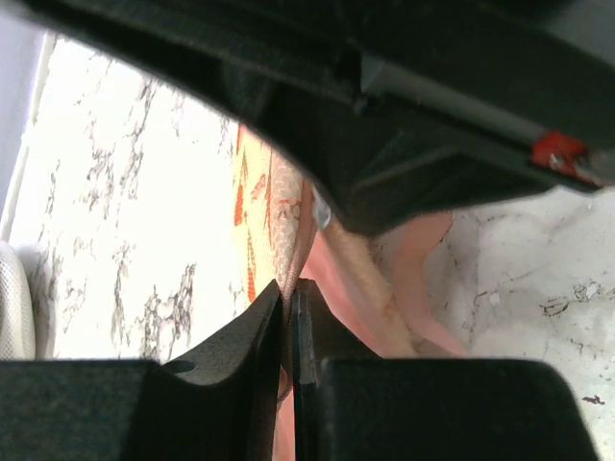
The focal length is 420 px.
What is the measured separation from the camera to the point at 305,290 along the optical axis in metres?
0.128

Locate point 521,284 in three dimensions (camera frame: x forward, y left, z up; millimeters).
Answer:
(222, -115, -29)

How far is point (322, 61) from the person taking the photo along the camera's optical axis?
2.34 inches

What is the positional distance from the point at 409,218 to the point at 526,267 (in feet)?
0.420

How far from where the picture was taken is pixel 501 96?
0.052m

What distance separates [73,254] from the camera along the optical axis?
1.475ft

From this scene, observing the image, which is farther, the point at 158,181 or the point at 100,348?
the point at 100,348

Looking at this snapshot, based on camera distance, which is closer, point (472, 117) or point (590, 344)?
point (472, 117)

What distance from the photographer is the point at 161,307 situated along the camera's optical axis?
0.370m

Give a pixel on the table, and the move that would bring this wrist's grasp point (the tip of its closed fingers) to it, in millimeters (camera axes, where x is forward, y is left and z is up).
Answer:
(120, 192), offset (263, 179, 58)

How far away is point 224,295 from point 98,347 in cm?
17.9

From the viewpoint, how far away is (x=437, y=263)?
246 millimetres

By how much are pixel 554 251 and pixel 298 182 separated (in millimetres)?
154

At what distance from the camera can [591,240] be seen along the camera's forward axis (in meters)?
0.206

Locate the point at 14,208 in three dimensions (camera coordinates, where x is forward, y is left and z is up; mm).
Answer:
(532, 375, 28)

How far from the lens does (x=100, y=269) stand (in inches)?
16.64

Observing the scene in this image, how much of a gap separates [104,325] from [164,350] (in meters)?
0.091

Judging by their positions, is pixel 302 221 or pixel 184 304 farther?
pixel 184 304

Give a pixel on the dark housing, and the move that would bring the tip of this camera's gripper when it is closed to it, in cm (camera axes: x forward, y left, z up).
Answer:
(476,86), offset (-9.8, -2.7, 3.8)
